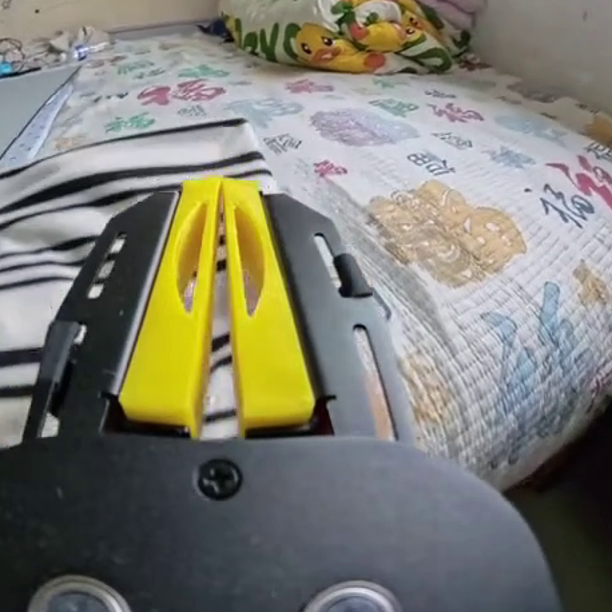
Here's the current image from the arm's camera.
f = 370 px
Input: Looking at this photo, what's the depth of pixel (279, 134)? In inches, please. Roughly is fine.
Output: 23 inches
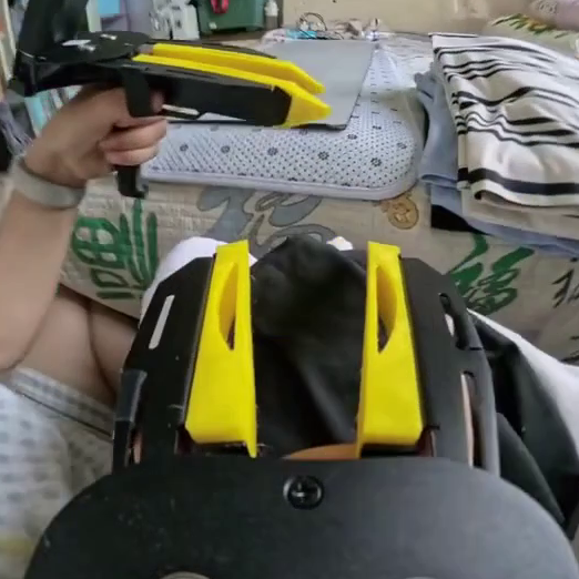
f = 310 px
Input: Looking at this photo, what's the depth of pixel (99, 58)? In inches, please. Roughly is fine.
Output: 5 inches
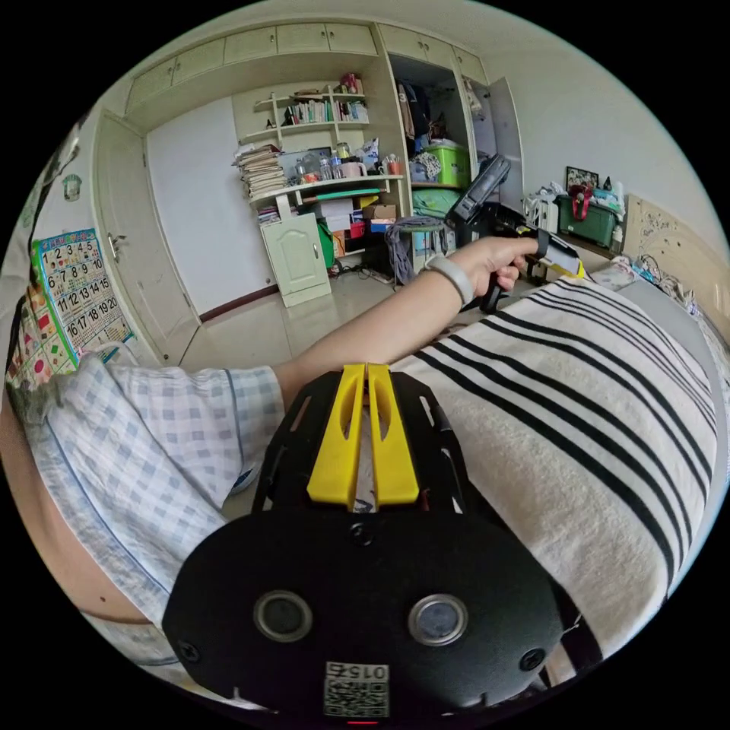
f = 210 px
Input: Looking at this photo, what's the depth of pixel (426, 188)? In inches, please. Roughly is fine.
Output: 57 inches
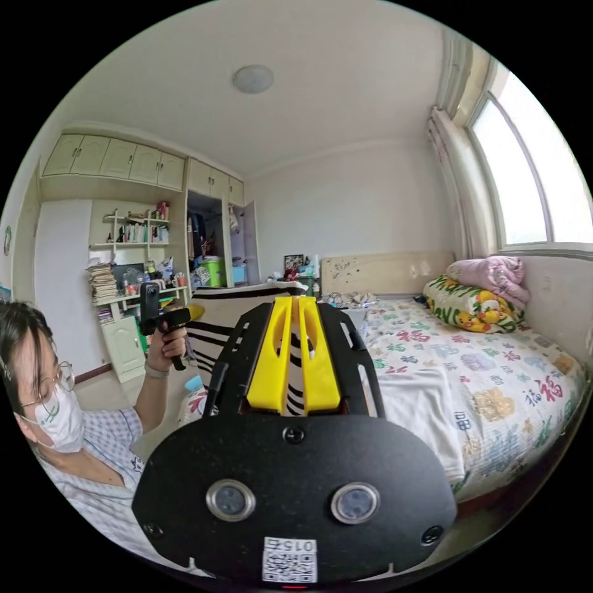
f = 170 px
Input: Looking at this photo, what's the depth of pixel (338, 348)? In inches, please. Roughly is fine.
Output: 3 inches
